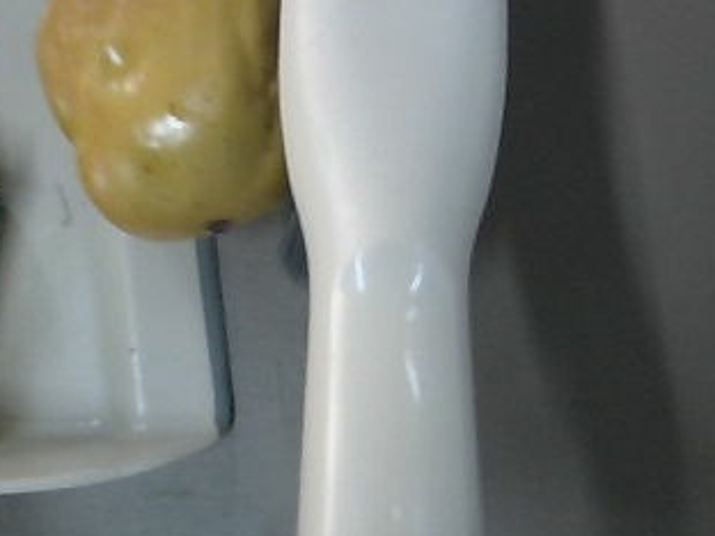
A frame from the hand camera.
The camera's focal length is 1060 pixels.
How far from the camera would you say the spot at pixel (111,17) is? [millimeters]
208 millimeters

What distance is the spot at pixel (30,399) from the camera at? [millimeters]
256 millimeters

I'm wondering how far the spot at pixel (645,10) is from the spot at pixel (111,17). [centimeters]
12.1 centimeters

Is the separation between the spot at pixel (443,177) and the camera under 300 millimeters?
Yes

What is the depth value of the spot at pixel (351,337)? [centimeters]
14.4 centimeters

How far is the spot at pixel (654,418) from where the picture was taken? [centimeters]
24.2 centimeters

